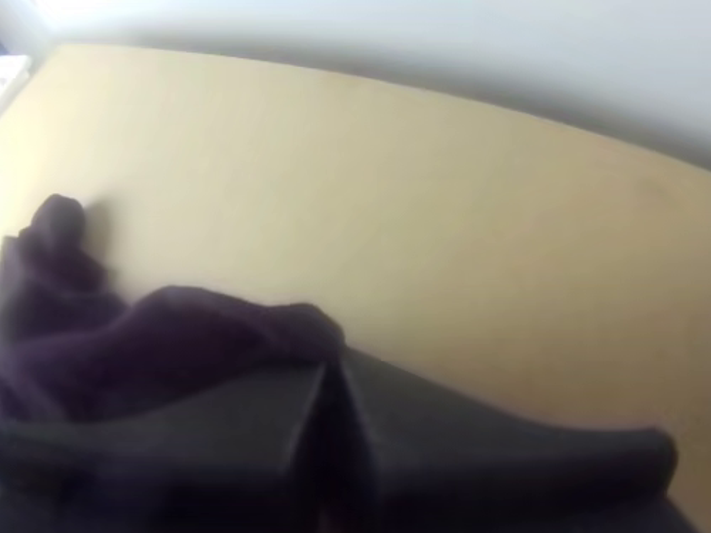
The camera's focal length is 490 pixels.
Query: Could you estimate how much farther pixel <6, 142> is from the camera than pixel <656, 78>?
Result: 0.207 meters
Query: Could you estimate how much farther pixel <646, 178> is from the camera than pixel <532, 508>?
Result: 0.299 meters
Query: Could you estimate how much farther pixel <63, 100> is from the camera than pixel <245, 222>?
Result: 0.176 meters
